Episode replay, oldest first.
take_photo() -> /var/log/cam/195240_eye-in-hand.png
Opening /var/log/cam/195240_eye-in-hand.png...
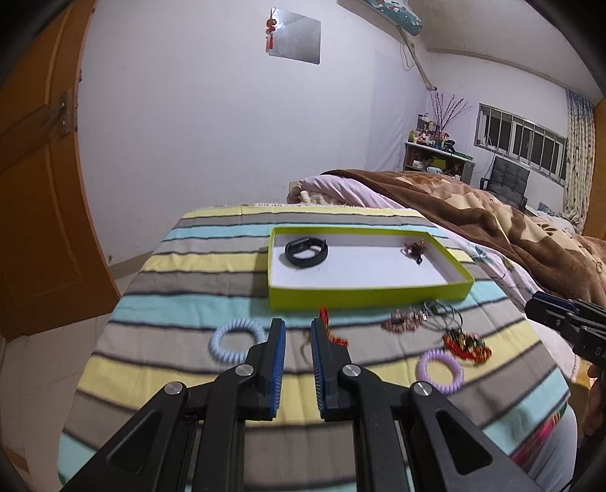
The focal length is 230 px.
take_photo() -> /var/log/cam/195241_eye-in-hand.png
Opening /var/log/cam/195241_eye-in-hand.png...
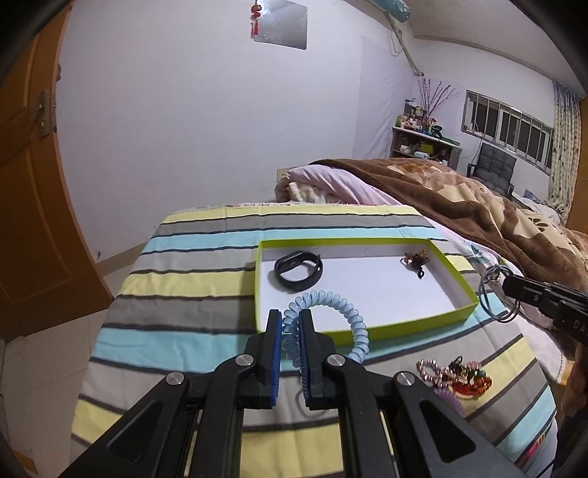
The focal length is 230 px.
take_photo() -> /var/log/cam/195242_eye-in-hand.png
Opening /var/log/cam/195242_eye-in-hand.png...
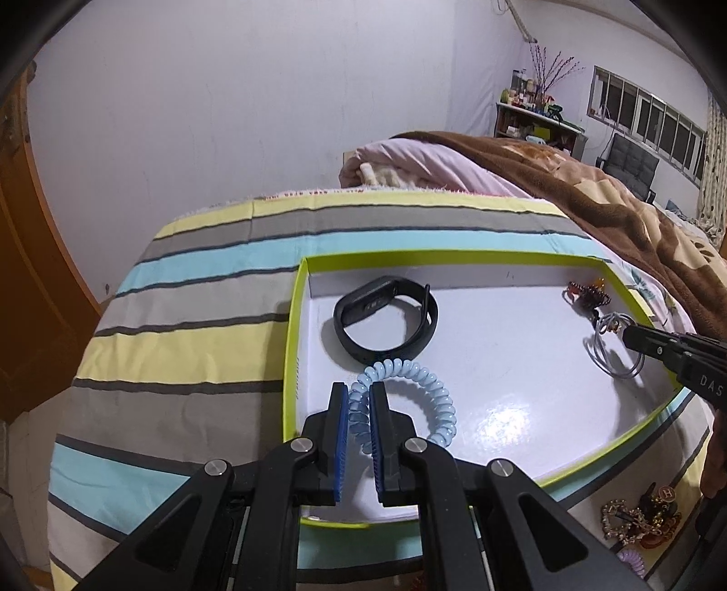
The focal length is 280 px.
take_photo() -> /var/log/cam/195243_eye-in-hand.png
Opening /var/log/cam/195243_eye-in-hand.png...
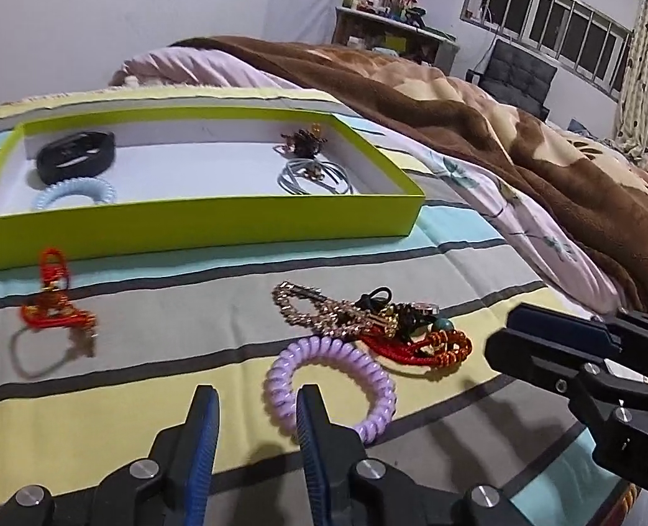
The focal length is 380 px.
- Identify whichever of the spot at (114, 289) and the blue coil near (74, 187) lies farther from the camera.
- the blue coil near (74, 187)
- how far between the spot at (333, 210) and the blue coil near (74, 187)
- 6.6 inches
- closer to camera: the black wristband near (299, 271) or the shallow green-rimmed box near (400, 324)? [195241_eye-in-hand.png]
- the shallow green-rimmed box
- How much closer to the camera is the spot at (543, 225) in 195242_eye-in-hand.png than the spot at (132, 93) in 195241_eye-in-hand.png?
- 14.5 inches
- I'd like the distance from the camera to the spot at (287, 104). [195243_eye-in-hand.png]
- 17.3 inches
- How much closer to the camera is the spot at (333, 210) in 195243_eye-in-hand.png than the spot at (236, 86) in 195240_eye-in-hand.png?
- 29.9 inches
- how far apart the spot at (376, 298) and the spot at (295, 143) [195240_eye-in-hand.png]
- 56.3 inches
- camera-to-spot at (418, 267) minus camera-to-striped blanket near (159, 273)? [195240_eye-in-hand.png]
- 1.8 inches
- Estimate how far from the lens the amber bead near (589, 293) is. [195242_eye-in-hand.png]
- 7.1 inches
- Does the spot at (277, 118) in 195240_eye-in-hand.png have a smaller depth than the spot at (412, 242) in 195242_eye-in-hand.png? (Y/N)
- N
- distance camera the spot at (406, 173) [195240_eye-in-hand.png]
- 40.9 inches
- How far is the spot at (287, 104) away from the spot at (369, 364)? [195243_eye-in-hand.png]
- 14.5 inches
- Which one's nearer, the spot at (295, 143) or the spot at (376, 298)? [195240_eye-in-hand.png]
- the spot at (376, 298)
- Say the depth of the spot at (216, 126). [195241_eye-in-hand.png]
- 41.0 inches
